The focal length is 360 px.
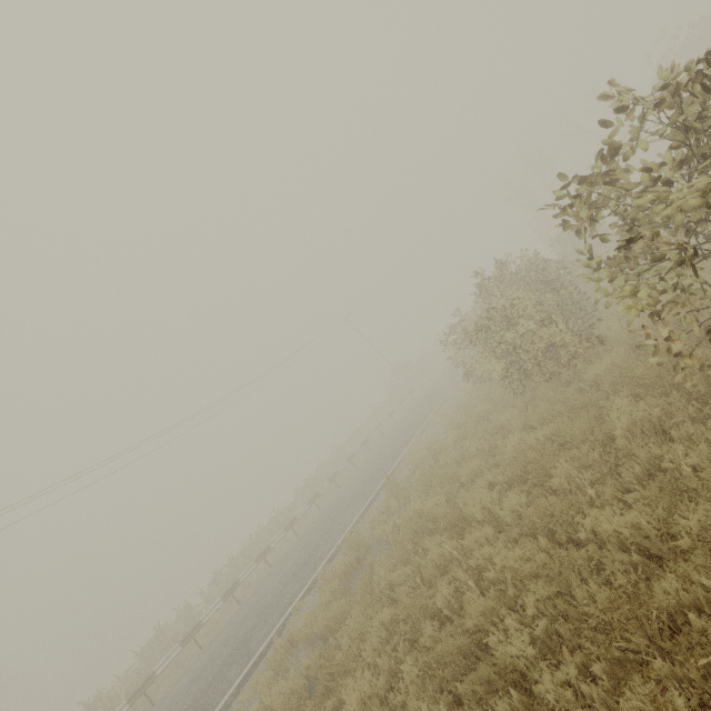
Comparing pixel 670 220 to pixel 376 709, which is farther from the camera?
pixel 670 220

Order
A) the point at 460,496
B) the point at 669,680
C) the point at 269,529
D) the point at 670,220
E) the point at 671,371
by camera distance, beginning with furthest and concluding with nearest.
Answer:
1. the point at 269,529
2. the point at 460,496
3. the point at 671,371
4. the point at 670,220
5. the point at 669,680

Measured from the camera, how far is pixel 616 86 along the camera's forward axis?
4137 millimetres

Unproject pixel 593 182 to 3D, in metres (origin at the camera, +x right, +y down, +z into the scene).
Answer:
(2.88, -2.09, 4.30)

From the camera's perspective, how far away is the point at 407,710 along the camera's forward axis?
3.84 meters

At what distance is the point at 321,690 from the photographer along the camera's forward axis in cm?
546

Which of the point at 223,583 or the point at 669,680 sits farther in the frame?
the point at 223,583

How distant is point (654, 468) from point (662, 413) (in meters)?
0.84

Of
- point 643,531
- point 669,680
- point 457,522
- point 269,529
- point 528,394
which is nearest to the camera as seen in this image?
point 669,680

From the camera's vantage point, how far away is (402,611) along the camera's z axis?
5371 mm

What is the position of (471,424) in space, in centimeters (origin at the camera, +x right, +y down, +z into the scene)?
(352, 210, 1077)

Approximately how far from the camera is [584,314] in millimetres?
10266

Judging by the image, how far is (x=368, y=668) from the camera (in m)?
5.30

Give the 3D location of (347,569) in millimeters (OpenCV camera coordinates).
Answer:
(-214, 5494, 9133)

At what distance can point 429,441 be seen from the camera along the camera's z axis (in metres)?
13.8

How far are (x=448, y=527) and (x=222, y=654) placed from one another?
9209 millimetres

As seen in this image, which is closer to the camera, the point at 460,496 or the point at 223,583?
the point at 460,496

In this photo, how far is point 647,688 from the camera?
2887 mm

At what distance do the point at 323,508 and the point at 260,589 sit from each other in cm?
577

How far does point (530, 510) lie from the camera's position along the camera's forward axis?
5.06 metres

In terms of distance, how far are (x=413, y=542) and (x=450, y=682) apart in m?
3.32
